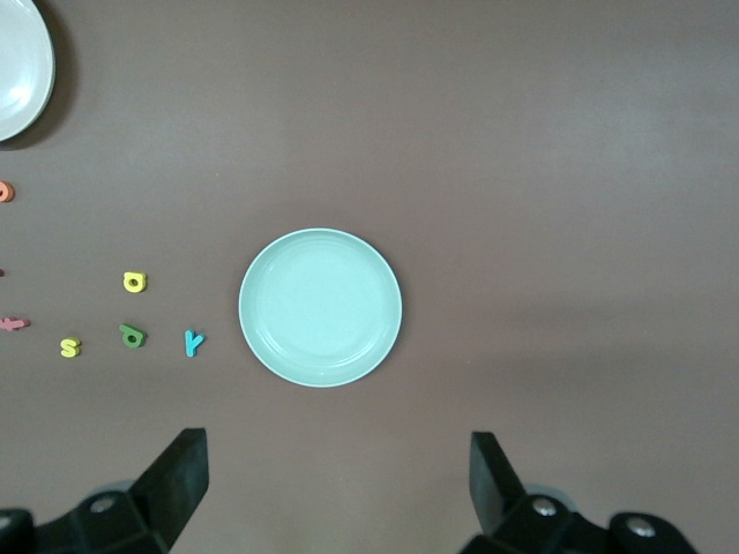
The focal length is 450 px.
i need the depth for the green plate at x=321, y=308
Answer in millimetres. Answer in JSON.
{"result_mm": 566}
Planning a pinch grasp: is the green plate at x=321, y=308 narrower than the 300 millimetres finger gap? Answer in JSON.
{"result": true}
